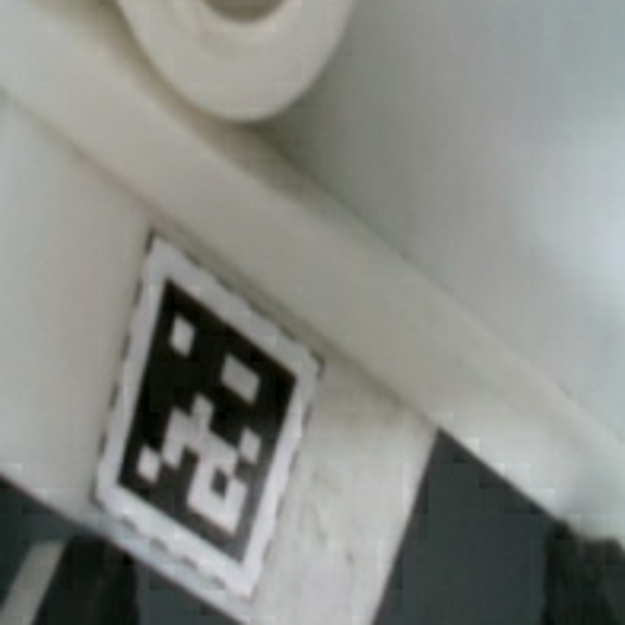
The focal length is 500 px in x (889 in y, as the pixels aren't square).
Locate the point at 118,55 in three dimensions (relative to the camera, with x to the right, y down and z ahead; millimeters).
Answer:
(-24, -18, 62)

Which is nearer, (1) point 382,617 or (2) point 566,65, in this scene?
(2) point 566,65

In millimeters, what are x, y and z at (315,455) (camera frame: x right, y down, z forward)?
(0, 12, 77)

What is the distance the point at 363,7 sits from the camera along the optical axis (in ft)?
0.291

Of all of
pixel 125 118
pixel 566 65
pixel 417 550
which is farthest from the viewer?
pixel 417 550

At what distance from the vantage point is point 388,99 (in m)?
0.092

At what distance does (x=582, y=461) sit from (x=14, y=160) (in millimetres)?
87

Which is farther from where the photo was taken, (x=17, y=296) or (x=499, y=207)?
(x=499, y=207)

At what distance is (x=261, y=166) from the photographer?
0.239 ft

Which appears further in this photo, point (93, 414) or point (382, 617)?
point (382, 617)

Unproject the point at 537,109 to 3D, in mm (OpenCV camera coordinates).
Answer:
(42, -21, 95)

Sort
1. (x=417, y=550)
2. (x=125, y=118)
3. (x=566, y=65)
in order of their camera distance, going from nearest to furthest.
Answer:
1. (x=125, y=118)
2. (x=566, y=65)
3. (x=417, y=550)

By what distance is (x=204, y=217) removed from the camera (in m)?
0.066

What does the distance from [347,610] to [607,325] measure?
0.066m

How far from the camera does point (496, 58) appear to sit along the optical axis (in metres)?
0.092

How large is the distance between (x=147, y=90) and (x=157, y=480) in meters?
0.033

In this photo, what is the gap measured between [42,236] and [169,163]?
0.018 metres

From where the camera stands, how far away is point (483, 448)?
79 millimetres

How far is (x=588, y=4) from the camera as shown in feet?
0.300

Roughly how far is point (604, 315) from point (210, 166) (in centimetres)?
8.5

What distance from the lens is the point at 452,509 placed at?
11.6cm

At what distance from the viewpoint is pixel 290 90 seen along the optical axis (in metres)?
0.063
